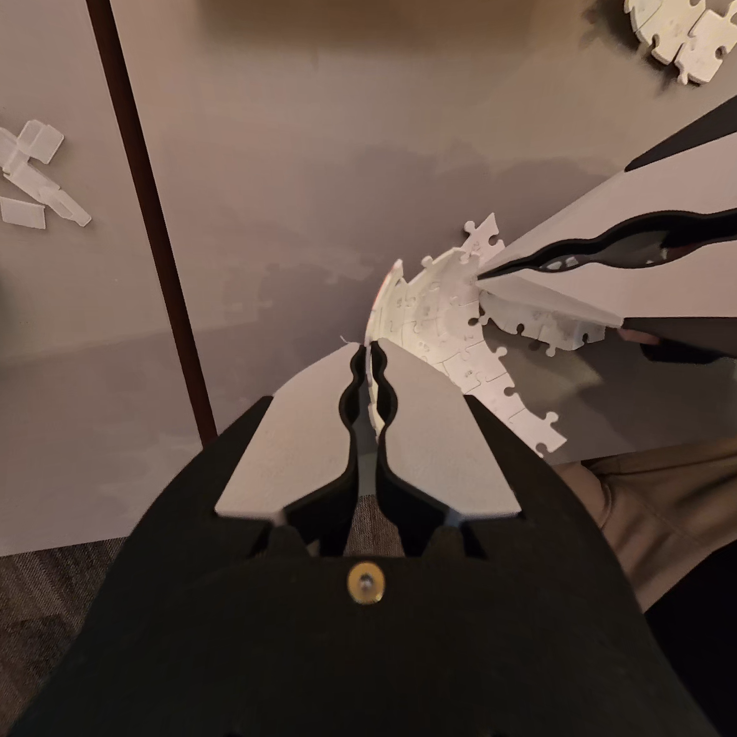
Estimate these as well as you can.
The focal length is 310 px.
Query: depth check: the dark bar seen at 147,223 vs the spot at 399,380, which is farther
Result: The dark bar seen at 147,223 is more distant.
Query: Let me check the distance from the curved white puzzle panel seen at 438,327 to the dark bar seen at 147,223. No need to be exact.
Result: It comes to 16 centimetres.
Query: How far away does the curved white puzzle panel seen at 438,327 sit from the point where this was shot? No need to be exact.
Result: The curved white puzzle panel seen at 438,327 sits about 18 centimetres away.
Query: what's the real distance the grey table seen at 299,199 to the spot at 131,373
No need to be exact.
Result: 14 centimetres or so.
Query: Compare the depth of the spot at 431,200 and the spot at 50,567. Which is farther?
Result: That's the spot at 50,567.
